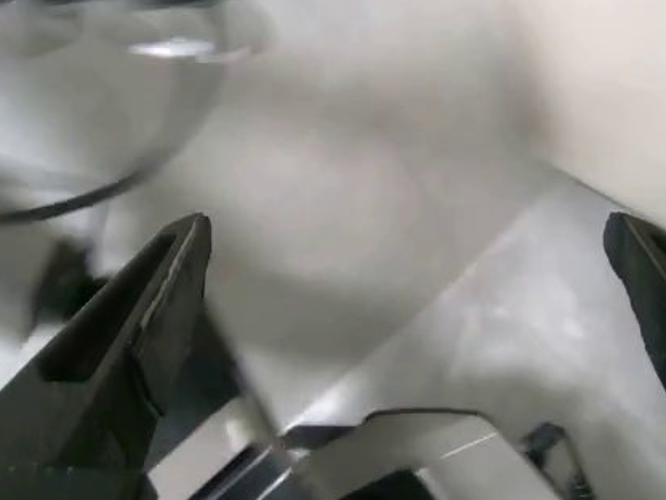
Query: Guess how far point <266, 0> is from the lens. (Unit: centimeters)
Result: 58.0 centimeters
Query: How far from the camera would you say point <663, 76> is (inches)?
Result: 21.3 inches
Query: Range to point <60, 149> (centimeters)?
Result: 59.4 centimeters
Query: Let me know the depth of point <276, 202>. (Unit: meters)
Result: 0.741 meters
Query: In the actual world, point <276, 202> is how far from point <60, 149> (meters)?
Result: 0.269 meters
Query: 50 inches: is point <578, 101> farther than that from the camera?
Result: no
